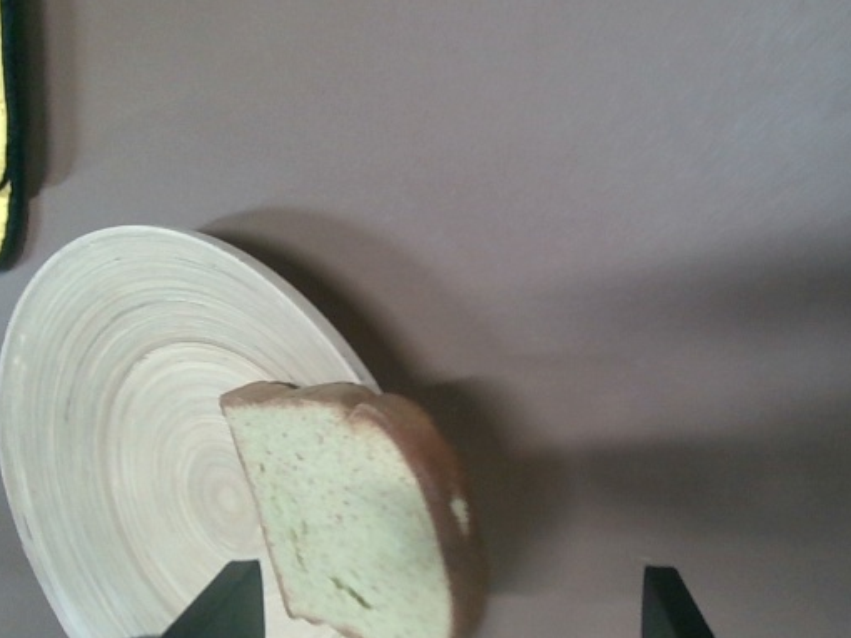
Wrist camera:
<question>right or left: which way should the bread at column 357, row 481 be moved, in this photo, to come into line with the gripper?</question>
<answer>right</answer>
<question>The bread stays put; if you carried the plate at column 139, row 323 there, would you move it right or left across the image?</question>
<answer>right</answer>
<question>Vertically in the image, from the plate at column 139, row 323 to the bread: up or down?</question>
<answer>down</answer>
